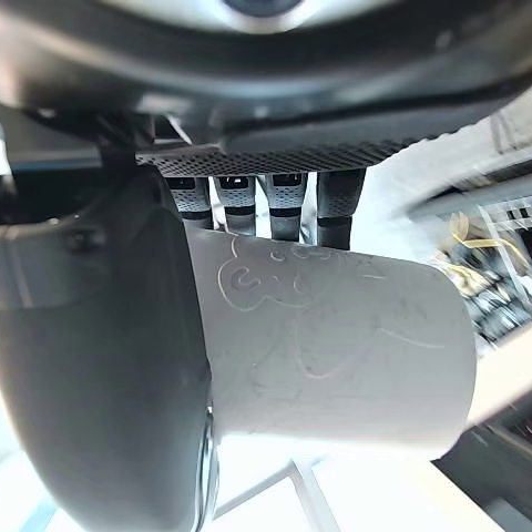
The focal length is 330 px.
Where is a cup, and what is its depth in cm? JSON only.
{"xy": [339, 331], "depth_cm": 8.8}
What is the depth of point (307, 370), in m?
0.084
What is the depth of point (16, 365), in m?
0.048
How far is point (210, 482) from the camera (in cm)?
7.9
